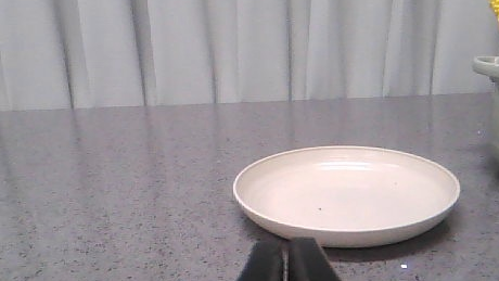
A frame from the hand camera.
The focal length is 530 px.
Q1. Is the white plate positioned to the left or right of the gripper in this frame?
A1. Right.

